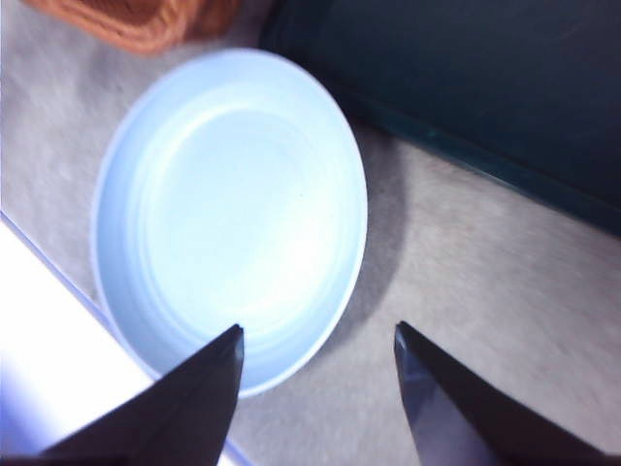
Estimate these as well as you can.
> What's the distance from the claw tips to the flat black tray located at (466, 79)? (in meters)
0.156
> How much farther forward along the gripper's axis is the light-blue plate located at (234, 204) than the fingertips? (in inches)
6.4
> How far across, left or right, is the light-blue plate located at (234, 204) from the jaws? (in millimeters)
left: 54
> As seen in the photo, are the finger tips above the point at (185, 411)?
yes
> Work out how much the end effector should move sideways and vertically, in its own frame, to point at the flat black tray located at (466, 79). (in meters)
right: 0.072; up: 0.064
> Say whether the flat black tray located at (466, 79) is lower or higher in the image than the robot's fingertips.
higher
